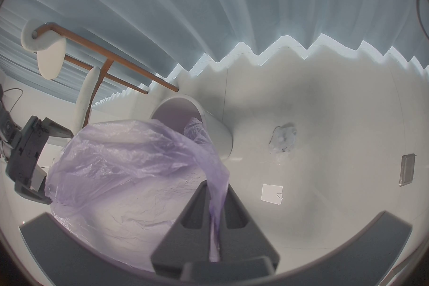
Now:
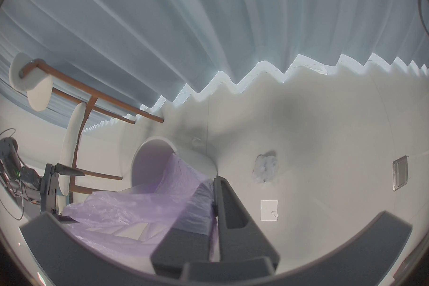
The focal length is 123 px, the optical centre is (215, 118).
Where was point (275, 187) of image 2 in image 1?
[289, 161]
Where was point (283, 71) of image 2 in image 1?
[306, 47]
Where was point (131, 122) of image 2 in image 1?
[144, 92]
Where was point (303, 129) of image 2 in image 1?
[322, 106]
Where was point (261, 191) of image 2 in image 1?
[275, 163]
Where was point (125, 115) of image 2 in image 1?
[138, 85]
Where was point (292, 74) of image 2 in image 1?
[314, 52]
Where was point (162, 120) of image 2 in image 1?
[177, 89]
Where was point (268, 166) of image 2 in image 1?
[287, 135]
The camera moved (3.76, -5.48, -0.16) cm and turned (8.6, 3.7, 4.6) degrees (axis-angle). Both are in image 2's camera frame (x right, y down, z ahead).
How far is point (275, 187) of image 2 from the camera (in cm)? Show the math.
In image 1: (289, 161)
Lens distortion: too large to triangulate
Depth by eye ~ 35.8 cm
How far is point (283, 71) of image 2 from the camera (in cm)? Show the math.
In image 1: (306, 47)
Lens distortion: too large to triangulate
Depth by eye ~ 45.0 cm
